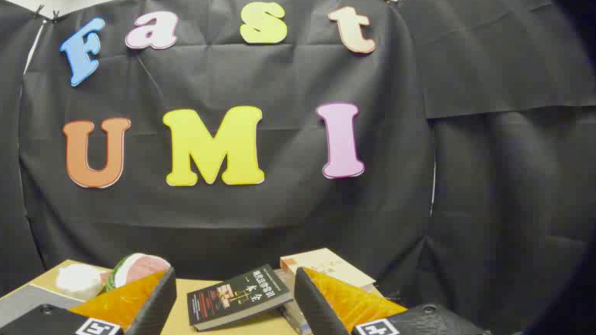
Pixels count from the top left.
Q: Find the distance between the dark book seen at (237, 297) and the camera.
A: ~524 millimetres
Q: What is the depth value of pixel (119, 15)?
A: ~706 millimetres
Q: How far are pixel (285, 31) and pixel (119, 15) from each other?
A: ~795 millimetres
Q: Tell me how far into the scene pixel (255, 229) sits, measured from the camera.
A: ~840 millimetres
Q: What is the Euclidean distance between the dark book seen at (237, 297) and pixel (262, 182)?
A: ~458 millimetres
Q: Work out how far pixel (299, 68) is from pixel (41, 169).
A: ~1204 millimetres
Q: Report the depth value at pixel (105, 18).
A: ~691 millimetres
